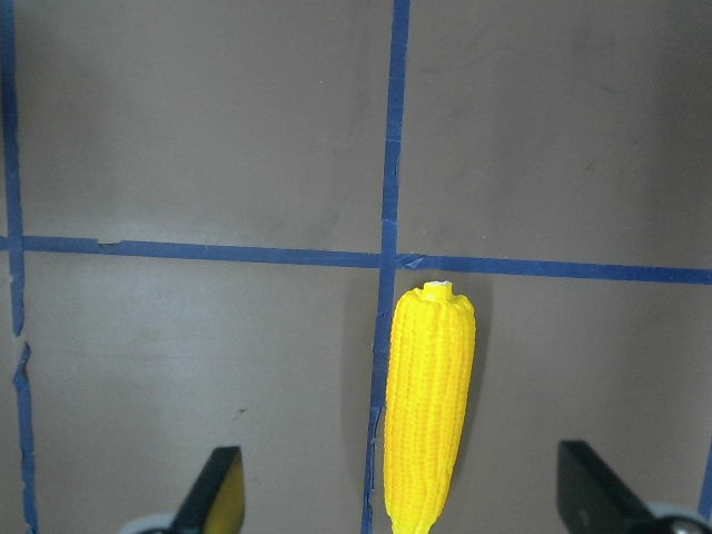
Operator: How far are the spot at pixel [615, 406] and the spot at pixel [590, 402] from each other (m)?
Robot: The distance is about 0.018 meters.
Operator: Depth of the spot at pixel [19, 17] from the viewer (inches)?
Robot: I'd estimate 12.3 inches.
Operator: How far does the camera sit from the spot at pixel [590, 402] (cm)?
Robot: I'd say 34.9 centimeters.
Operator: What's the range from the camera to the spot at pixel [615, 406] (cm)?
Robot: The spot at pixel [615, 406] sits about 34.9 centimeters away.
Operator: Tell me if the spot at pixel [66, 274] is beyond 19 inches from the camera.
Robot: No
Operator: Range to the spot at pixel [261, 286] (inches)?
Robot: The camera is 13.3 inches from the spot at pixel [261, 286].
